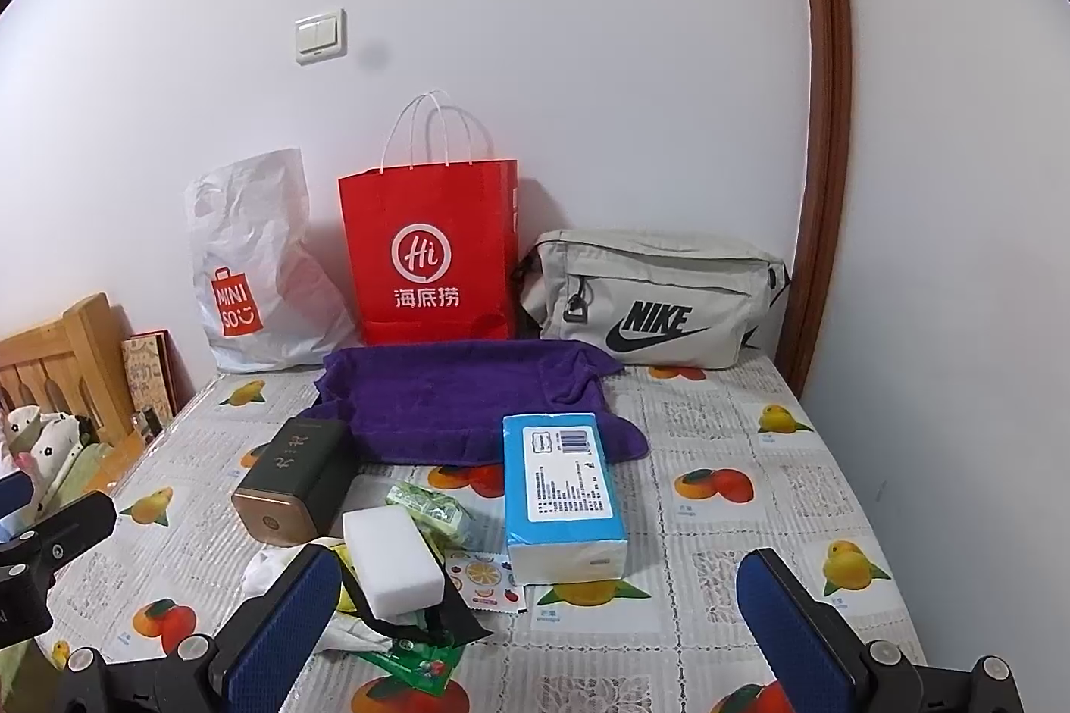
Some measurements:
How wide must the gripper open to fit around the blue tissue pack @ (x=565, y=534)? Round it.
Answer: 9 cm
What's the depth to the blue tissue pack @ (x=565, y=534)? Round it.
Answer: 33 cm
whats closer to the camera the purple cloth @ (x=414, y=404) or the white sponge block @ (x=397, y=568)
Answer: the white sponge block
